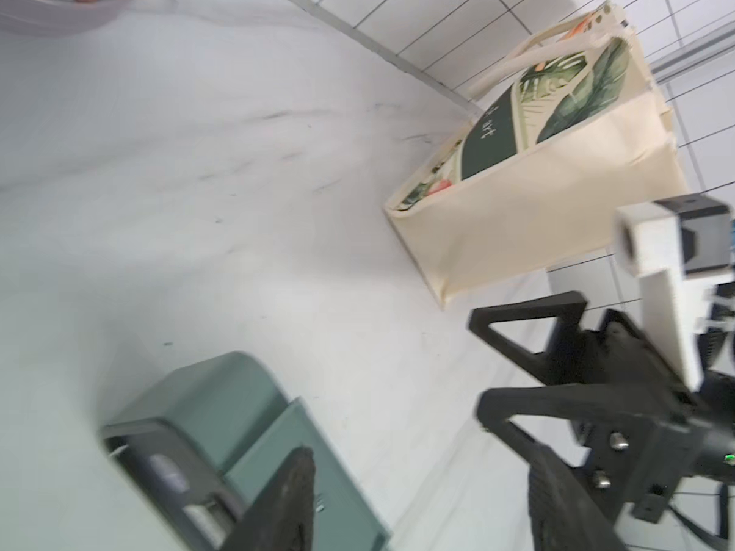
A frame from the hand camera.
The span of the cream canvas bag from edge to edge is twenty-five centimetres.
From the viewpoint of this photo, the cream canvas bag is thirty-nine centimetres away.
